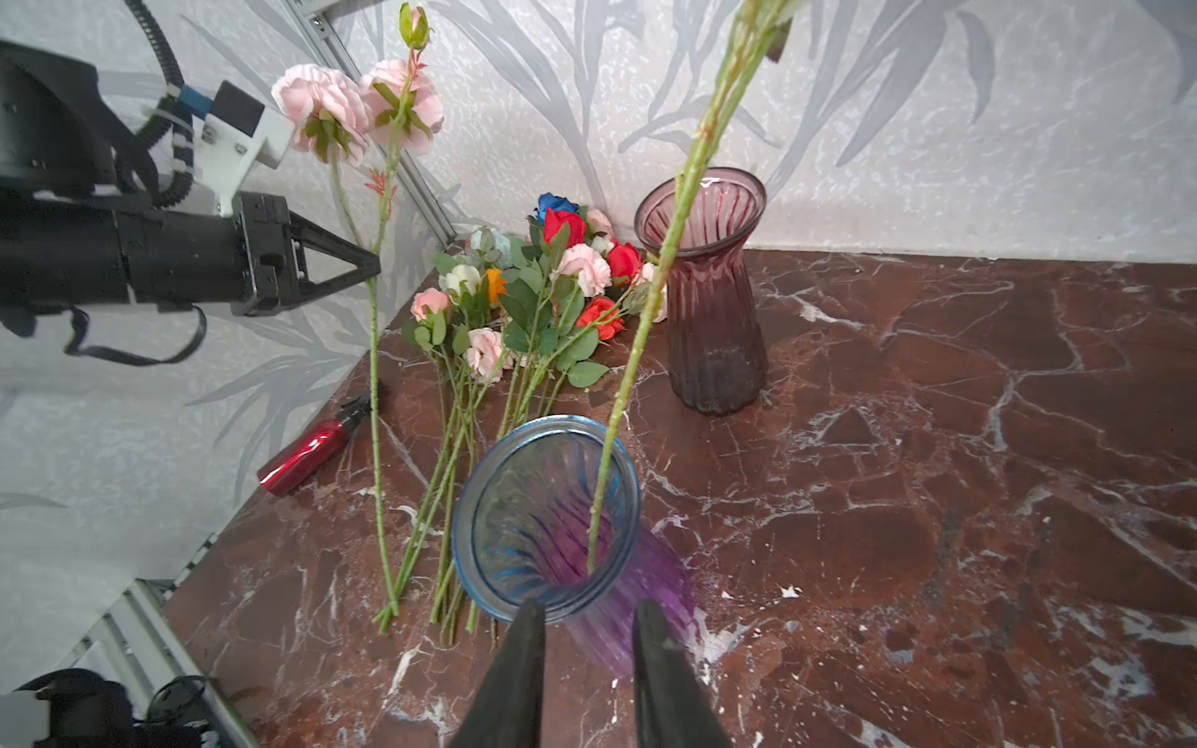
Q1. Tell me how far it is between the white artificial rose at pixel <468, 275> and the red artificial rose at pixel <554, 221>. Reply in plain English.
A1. The white artificial rose at pixel <468, 275> and the red artificial rose at pixel <554, 221> sit about 17.3 cm from each other.

